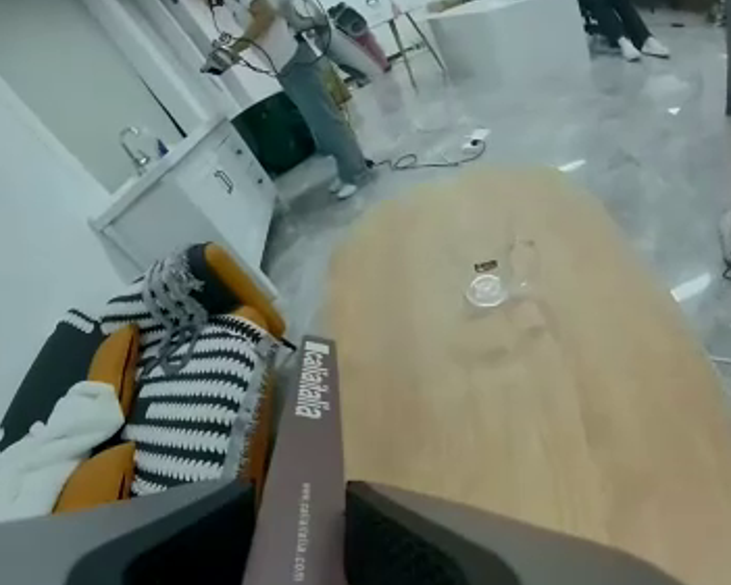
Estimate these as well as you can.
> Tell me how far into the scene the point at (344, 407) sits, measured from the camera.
About 38.3 centimetres.
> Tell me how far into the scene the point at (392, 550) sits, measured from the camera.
About 7.2 centimetres.
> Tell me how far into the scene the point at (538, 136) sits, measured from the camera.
About 141.7 centimetres.
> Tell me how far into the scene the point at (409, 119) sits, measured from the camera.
About 227.1 centimetres.
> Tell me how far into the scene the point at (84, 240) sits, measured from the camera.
About 96.5 centimetres.
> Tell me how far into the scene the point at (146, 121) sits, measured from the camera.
About 186.4 centimetres.
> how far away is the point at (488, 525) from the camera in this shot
About 7.0 centimetres.
